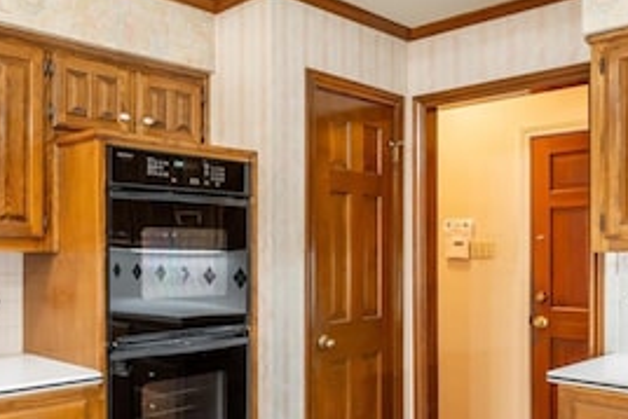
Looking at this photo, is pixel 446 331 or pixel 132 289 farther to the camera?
pixel 446 331

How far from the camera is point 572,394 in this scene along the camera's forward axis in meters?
2.38

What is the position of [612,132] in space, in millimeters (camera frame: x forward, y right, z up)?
(2634, 1069, 273)

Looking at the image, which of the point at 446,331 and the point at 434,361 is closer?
the point at 434,361

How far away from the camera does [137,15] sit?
2.77 m

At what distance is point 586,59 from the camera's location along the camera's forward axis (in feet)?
10.0

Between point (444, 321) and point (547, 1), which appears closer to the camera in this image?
point (547, 1)

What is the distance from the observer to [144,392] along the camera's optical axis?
7.80 ft

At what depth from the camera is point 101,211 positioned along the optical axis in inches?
90.0

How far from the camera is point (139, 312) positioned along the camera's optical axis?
7.80ft

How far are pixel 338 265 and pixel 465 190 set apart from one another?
1.72 m

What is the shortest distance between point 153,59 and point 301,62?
645mm

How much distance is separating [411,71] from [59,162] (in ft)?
6.38

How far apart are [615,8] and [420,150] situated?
1172 mm

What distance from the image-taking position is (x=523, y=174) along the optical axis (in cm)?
433

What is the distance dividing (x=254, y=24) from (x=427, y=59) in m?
1.05

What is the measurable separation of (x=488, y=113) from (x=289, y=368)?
93.5 inches

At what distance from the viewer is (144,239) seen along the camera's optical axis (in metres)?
2.41

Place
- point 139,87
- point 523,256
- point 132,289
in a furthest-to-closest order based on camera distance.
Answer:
point 523,256 > point 139,87 > point 132,289

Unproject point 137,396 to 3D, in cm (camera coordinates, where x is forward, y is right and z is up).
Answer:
(235, -66, -69)

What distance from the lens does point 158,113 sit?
2888 mm

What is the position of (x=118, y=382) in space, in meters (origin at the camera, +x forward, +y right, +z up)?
(2.29, -0.71, -0.62)

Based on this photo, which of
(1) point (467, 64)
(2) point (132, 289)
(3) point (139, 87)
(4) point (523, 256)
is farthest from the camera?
(4) point (523, 256)
